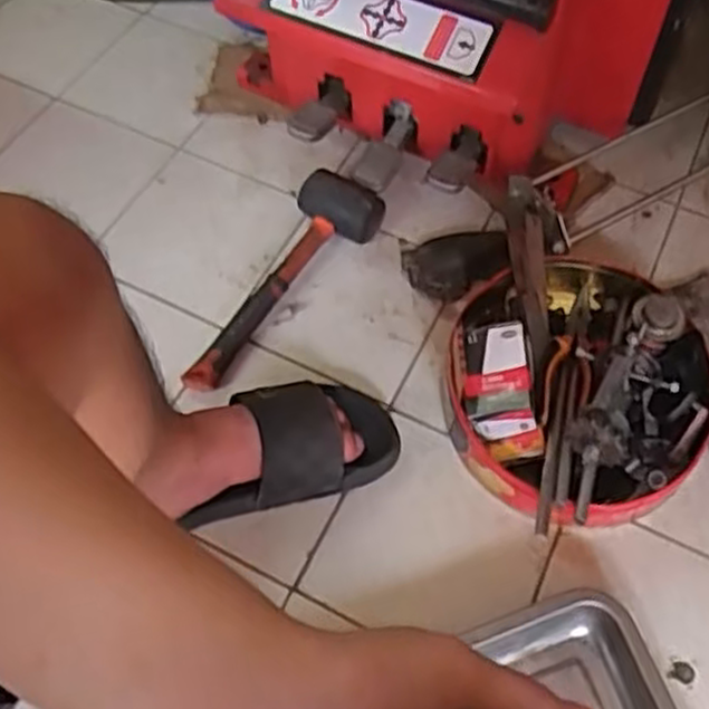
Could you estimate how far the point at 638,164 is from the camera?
40.27 inches

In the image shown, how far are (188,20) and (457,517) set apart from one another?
762mm

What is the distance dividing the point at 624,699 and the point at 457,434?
26.2cm

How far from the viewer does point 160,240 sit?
946 mm

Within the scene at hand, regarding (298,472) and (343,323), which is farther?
(343,323)

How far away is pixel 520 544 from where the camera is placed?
0.804m

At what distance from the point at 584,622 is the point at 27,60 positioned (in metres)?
0.951

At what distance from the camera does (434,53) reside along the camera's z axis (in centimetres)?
78.0

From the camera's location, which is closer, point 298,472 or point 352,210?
point 298,472

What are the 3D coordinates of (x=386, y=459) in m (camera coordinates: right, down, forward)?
(0.032, 0.096, 0.817)

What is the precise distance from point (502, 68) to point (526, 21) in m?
0.053

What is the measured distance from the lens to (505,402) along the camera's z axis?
762 mm

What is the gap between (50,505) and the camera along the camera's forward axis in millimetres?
274

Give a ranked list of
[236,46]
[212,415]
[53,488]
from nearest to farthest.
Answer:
[53,488], [212,415], [236,46]

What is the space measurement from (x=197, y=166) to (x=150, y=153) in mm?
63

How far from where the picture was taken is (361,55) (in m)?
0.837

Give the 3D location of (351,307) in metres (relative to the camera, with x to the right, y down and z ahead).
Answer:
(-0.003, -0.054, 0.917)

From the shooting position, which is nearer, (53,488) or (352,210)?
(53,488)

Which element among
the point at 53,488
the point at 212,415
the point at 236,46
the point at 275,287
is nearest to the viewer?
the point at 53,488

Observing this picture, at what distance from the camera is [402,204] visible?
0.998m

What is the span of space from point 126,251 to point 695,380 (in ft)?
2.007

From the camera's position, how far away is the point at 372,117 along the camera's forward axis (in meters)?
0.988

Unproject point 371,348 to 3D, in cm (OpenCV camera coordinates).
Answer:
(1.9, -0.9, 90.5)
